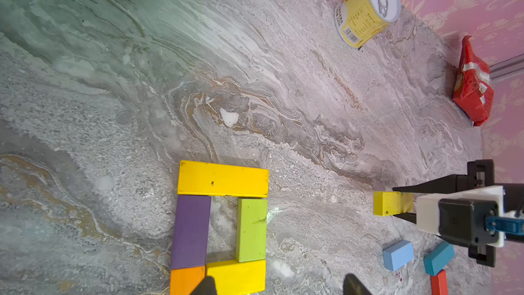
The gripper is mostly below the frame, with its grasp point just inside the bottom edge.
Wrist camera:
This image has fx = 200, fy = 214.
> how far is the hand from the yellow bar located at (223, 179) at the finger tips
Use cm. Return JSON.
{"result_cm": 13}
